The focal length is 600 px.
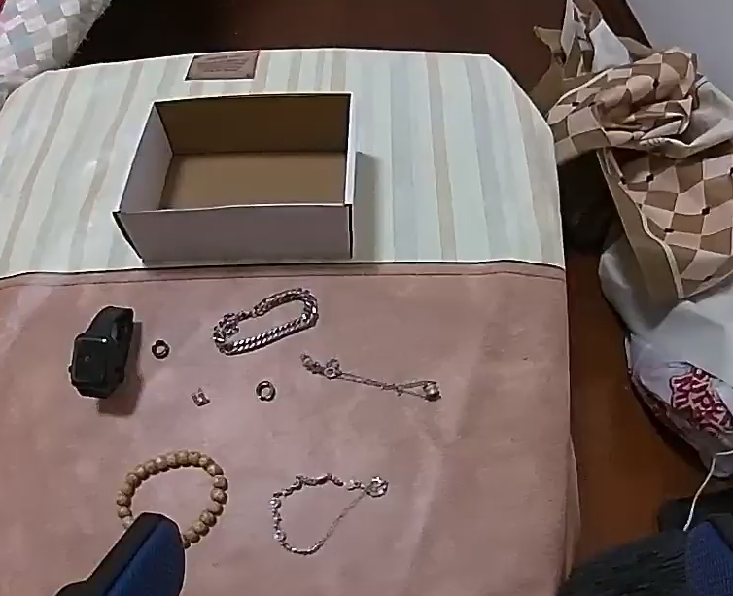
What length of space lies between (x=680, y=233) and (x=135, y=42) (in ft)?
4.233

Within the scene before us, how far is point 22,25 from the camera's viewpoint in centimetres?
64.5

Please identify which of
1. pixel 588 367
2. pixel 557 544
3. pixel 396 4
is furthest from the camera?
pixel 396 4

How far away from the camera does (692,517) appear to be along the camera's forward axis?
749 millimetres

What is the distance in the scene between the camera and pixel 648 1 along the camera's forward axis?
3.925 feet

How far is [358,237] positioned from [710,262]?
1.766 ft

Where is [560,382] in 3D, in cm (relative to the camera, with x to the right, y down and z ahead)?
(14.7, 6.4, 43.5)

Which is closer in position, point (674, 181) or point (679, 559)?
point (679, 559)

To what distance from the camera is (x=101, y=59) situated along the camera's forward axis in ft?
4.251

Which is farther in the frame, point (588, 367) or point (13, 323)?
point (588, 367)

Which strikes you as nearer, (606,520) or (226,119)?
(226,119)

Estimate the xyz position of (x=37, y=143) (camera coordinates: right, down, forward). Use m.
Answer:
(-0.354, -0.169, 0.558)

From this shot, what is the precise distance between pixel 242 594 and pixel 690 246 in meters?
0.712

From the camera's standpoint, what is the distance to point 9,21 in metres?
0.642

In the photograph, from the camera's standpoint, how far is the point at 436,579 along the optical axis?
1.201 ft

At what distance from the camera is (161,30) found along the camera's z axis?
52.93 inches

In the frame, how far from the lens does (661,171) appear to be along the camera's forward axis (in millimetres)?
863

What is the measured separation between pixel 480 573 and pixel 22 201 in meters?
0.528

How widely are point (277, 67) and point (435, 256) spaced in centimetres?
28.2

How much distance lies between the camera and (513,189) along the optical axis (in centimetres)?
52.0

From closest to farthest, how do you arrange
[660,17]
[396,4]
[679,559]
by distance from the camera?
[679,559] < [660,17] < [396,4]

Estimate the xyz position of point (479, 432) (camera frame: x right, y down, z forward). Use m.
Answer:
(0.080, 0.096, 0.415)

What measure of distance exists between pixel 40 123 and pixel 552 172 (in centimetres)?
54.0
